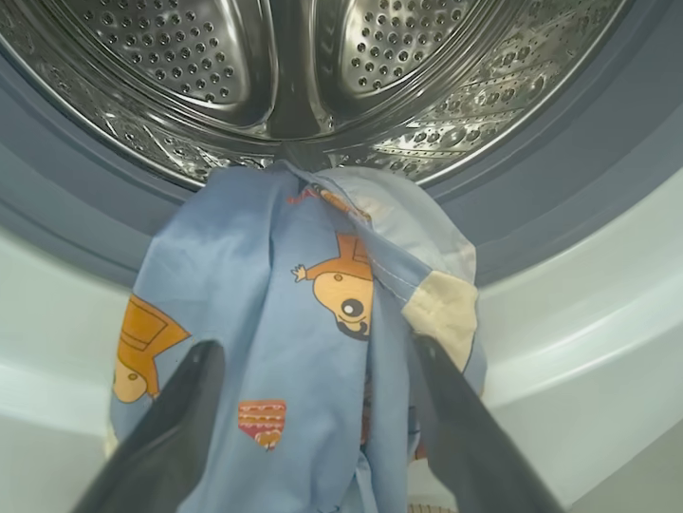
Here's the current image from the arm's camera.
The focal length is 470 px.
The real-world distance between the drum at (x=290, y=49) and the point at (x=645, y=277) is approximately 14.1 inches.
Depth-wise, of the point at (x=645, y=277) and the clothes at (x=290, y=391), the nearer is the clothes at (x=290, y=391).
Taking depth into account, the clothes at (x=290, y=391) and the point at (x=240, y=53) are 14.3 inches apart.
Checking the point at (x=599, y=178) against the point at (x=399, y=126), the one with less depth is the point at (x=599, y=178).
